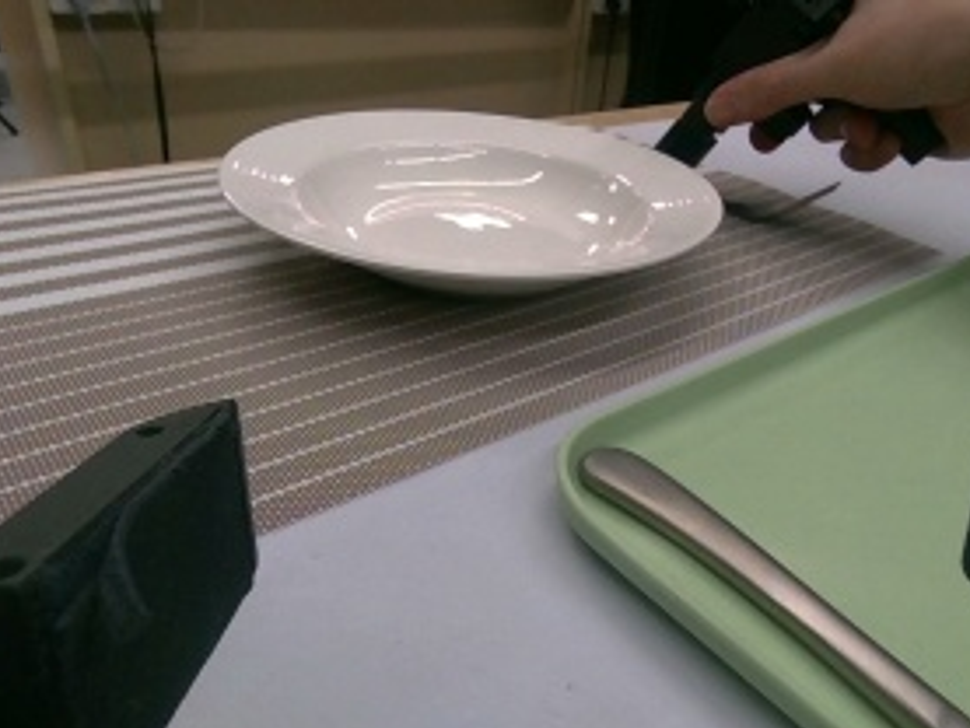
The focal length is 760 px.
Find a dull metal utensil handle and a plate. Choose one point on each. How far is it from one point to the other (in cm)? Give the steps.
Dull metal utensil handle: pixel (625, 481), depth: about 20.7 cm
Plate: pixel (470, 201), depth: about 38.3 cm
Offset in the image plane: about 13.9 cm
Depth offset = 38.3 - 20.7 = 17.6 cm
Distance = sqrt(offset in the image plane^2 + depth offset^2) = sqrt(13.9^2 + 17.6^2) = 22.4 cm
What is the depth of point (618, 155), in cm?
38.8
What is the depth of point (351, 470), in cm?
21.6
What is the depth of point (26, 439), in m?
0.213
